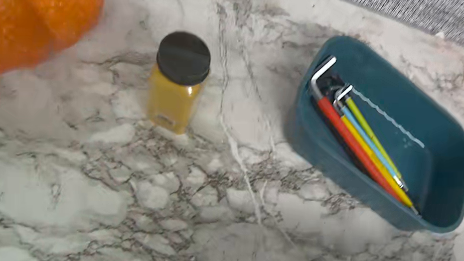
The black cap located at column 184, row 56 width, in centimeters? about 4.1 cm
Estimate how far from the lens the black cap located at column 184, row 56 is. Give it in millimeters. about 273 mm
